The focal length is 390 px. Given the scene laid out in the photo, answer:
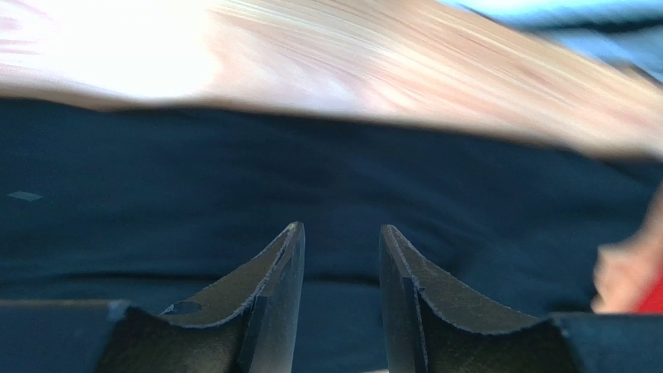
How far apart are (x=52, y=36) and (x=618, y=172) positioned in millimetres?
483

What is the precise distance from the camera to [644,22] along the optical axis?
0.568 feet

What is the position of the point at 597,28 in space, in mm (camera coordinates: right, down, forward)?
(129, -77, 184)

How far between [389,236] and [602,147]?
35.2cm

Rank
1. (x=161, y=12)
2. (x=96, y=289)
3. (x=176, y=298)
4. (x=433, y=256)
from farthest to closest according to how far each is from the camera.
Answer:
(x=433, y=256)
(x=176, y=298)
(x=96, y=289)
(x=161, y=12)

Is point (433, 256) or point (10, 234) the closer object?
point (10, 234)

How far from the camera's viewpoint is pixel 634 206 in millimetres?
424

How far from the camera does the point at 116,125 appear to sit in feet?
0.770

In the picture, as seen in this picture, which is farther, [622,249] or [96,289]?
[622,249]

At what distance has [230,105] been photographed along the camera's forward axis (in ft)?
0.820

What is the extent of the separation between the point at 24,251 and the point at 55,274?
2.3cm

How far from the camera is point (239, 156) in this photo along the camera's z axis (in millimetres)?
265

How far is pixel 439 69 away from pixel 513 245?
0.672 ft

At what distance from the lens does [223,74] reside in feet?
0.791

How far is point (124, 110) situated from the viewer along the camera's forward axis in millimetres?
233

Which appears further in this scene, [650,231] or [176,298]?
[650,231]

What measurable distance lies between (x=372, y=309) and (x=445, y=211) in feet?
0.375

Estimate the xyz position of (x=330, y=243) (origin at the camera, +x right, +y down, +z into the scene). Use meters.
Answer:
(0.000, 0.046, 0.318)

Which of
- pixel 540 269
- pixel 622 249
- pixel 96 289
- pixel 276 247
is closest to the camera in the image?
pixel 276 247

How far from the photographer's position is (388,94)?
280 mm

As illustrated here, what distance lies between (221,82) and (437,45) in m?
0.151

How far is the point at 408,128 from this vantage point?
0.296 meters

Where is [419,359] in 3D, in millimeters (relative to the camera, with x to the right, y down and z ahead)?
(16, 31, 69)
